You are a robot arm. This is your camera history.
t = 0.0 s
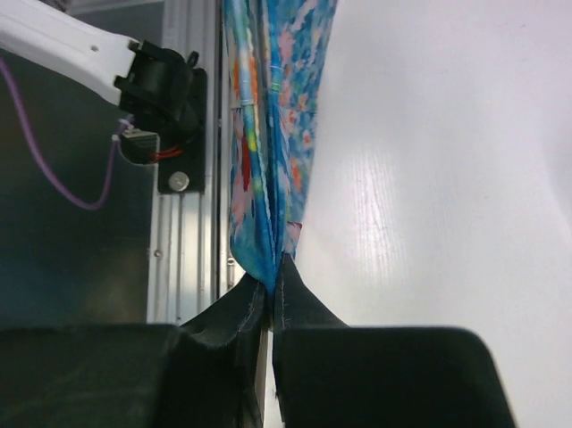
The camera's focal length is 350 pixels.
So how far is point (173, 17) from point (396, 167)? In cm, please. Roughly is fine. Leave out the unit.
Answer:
44
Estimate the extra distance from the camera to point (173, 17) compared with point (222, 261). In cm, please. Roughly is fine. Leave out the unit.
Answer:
11
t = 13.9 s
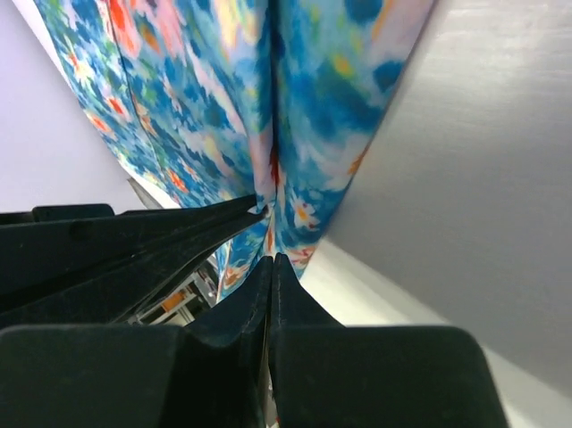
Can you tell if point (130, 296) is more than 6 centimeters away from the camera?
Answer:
yes
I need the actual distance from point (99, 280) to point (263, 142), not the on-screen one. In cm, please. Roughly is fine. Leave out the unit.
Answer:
8
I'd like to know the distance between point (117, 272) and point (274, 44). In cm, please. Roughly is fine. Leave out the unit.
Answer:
10
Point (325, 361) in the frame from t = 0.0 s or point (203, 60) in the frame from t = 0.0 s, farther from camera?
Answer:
point (203, 60) in the frame from t = 0.0 s
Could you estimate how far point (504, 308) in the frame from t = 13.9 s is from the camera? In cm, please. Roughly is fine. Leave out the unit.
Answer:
9
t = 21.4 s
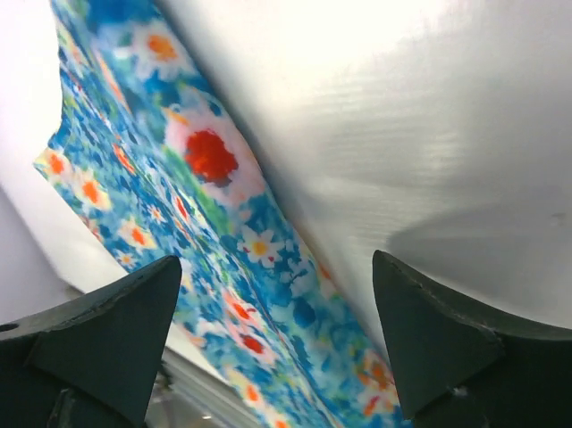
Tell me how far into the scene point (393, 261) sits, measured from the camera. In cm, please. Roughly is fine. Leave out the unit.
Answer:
13
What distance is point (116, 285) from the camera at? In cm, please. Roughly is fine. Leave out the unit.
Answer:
11
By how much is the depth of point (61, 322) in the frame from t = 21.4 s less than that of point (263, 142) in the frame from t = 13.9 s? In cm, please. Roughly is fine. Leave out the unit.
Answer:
5
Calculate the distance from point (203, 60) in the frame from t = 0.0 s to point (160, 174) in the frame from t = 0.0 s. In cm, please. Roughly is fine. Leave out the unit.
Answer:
20
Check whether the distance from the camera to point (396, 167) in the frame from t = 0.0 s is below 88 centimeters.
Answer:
yes
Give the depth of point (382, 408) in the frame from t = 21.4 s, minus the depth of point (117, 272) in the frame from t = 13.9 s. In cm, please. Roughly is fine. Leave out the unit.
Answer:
6
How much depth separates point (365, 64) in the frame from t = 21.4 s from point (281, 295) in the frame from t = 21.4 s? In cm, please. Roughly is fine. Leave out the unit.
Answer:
5
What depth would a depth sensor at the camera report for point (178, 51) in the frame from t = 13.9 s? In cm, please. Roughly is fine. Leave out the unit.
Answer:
14
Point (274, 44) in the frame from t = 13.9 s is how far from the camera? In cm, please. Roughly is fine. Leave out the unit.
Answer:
9
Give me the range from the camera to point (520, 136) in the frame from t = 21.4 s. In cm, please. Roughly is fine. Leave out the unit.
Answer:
11
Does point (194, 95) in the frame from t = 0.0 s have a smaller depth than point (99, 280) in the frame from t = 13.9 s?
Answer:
no
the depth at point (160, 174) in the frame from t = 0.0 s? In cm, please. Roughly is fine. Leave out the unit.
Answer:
51
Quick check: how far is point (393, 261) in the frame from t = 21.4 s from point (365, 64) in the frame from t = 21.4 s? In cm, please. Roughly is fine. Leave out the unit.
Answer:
7
